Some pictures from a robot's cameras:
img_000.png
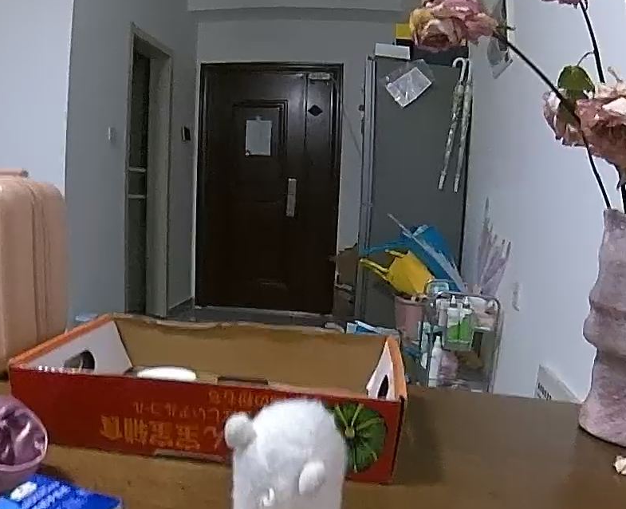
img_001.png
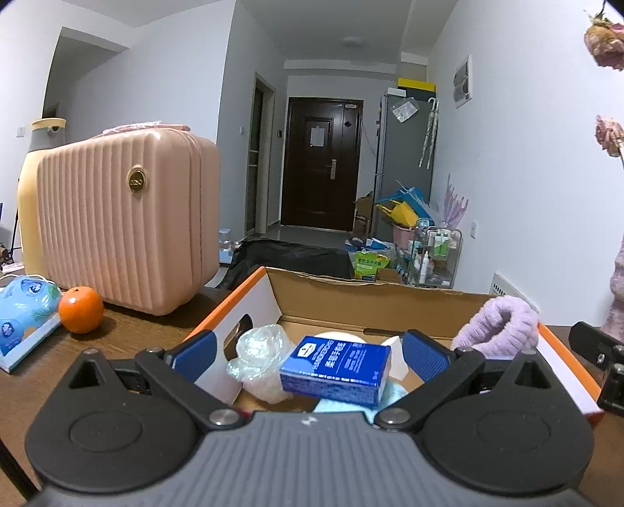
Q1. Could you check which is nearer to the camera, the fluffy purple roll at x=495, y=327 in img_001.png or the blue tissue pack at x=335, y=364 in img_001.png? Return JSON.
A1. {"answer": "blue tissue pack"}

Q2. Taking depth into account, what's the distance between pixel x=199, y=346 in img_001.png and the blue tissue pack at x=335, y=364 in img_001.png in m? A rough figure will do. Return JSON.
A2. {"answer_m": 0.1}

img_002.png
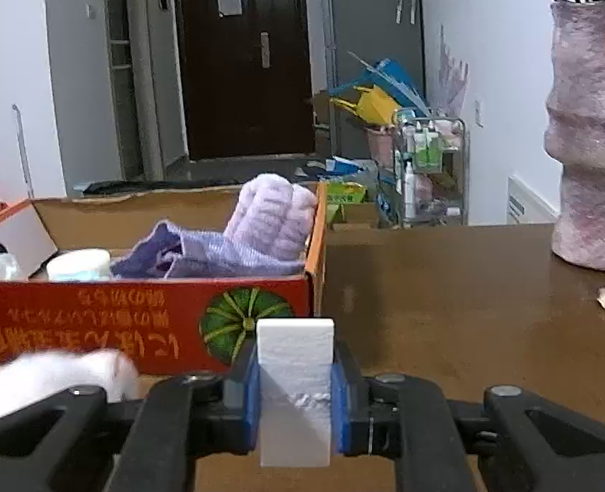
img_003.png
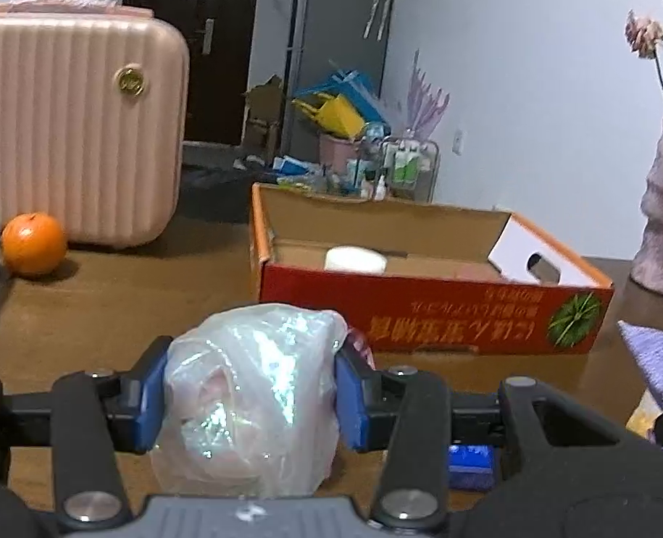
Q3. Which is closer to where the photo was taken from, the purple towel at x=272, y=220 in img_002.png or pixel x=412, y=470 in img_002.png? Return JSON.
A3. {"answer": "pixel x=412, y=470 in img_002.png"}

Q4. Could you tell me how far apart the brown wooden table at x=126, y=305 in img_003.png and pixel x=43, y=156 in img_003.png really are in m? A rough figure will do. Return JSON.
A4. {"answer_m": 0.2}

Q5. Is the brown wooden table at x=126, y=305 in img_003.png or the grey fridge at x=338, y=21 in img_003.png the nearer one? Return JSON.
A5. {"answer": "brown wooden table"}

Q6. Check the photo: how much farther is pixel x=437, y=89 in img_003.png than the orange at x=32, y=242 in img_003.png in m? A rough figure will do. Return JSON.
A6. {"answer_m": 1.8}

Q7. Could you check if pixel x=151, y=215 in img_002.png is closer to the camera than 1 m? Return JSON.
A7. {"answer": true}

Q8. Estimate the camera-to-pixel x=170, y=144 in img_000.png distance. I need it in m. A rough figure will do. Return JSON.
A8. {"answer_m": 4.4}

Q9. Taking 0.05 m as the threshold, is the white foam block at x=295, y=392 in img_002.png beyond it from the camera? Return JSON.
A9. {"answer": true}

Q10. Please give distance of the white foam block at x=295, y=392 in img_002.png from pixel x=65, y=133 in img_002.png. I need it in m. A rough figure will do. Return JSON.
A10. {"answer_m": 3.0}

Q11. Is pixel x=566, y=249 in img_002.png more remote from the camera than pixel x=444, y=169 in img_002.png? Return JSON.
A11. {"answer": false}

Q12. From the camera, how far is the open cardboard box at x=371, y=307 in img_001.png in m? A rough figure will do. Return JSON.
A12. {"answer_m": 0.4}

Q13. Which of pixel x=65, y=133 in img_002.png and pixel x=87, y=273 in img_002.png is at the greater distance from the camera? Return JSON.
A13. {"answer": "pixel x=65, y=133 in img_002.png"}

